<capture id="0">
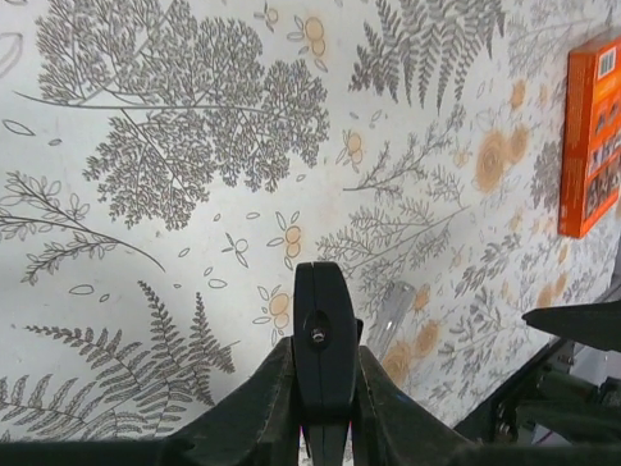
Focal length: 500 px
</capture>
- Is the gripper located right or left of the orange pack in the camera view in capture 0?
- Left.
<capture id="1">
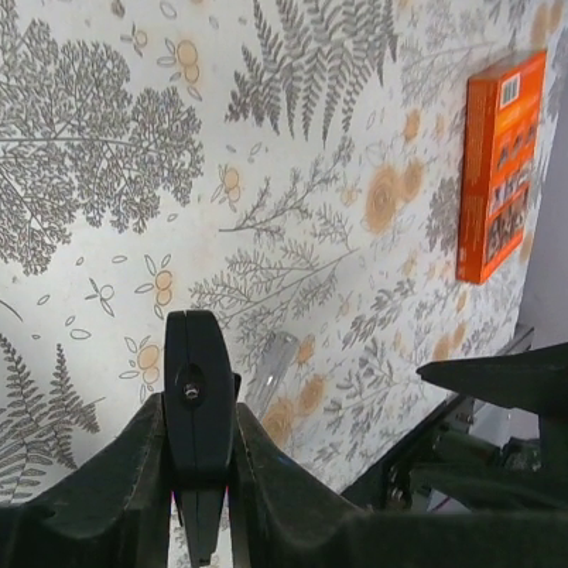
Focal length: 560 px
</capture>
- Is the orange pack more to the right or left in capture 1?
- Right.
